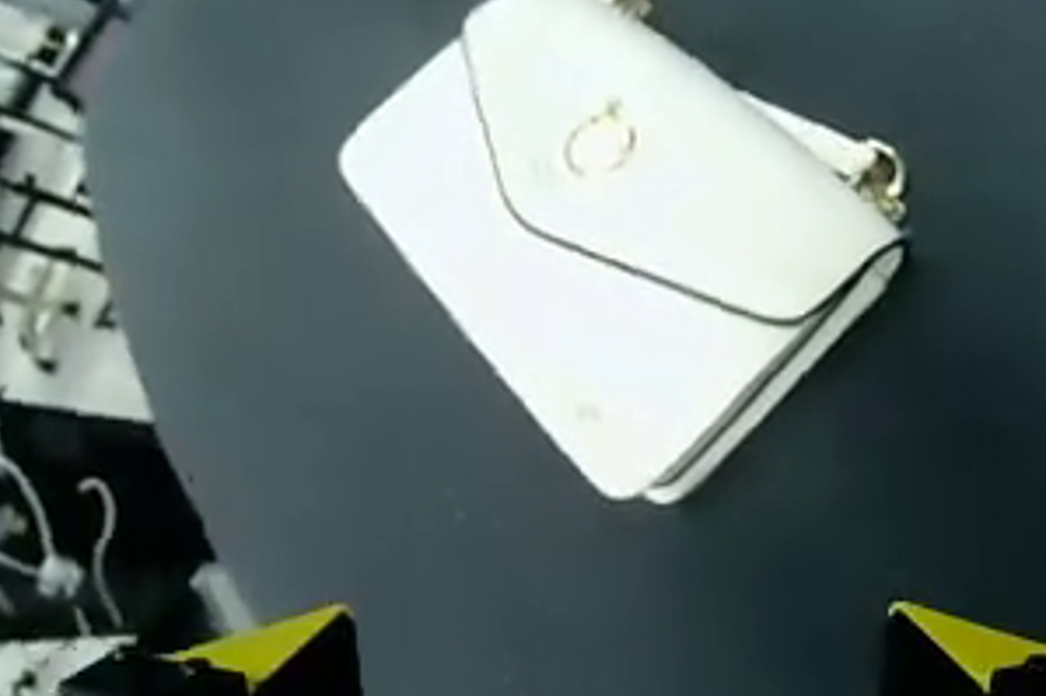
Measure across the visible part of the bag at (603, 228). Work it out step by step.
Physical size ≈ 13.4 cm
Edges: (481, 354), (738, 91)
Size in pixels = sqrt((738 - 481)^2 + (354 - 91)^2) = 368 px
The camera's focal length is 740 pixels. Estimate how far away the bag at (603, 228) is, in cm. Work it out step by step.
Distance = focal length * physical size / size in pixels = 740 * 13.4 / 368 = 26.9 cm
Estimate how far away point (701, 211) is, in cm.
24.3
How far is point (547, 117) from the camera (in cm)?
26.9
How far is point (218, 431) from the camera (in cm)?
39.3
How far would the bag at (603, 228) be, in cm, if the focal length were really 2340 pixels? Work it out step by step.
Distance = focal length * physical size / size in pixels = 2340 * 13.4 / 368 = 85.2 cm
